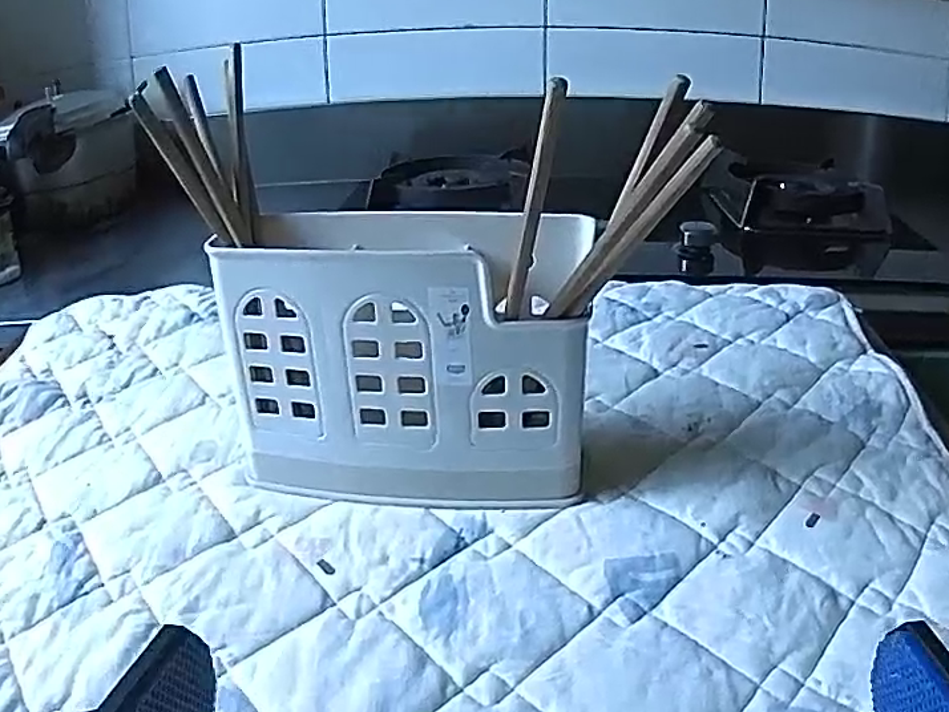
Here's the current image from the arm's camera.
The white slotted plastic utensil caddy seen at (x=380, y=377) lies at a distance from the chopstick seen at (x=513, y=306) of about 3.0 inches.
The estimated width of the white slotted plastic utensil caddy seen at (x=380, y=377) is 7.3 inches.
